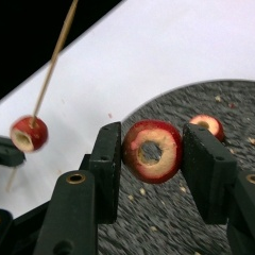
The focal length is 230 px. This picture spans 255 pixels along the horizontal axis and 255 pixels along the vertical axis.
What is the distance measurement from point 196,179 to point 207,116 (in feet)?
0.395

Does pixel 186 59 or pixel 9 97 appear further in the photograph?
pixel 9 97

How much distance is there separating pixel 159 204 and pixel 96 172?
12.9 centimetres

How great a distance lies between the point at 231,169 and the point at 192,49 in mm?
270

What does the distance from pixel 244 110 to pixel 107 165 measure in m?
0.167

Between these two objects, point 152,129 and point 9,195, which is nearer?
point 152,129

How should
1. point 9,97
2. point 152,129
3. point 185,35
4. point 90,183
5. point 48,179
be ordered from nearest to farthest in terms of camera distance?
point 90,183
point 152,129
point 48,179
point 185,35
point 9,97

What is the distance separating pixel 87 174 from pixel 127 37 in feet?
1.238

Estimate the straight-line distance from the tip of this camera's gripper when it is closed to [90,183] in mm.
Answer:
50

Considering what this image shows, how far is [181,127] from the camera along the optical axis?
8.70 inches

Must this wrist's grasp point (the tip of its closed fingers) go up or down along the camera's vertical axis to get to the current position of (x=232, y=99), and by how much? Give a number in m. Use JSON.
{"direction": "up", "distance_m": 0.032}

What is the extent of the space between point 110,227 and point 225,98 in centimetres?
15.3

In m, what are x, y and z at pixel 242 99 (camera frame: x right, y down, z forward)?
(0.103, -0.025, 0.203)

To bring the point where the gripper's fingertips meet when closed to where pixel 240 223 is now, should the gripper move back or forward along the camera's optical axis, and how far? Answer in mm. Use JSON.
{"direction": "back", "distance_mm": 47}

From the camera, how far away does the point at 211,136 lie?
0.289 ft

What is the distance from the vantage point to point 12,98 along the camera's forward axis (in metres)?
0.460

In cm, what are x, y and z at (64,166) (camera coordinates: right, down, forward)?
(-7.5, 4.6, 27.7)

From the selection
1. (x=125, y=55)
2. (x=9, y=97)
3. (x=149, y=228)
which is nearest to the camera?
(x=149, y=228)

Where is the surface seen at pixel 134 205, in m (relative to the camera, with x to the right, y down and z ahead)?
(0.006, 0.066, 0.195)

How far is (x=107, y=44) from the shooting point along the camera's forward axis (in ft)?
1.397

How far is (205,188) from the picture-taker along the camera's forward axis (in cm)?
7.8

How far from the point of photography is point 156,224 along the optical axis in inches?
7.02

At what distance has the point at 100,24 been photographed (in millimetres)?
499

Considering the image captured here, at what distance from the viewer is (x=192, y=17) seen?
1.163 feet

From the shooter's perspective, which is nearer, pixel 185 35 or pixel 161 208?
pixel 161 208

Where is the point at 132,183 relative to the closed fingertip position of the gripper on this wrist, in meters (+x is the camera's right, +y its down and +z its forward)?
(-0.007, 0.044, 0.096)

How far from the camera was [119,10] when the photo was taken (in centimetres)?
49.9
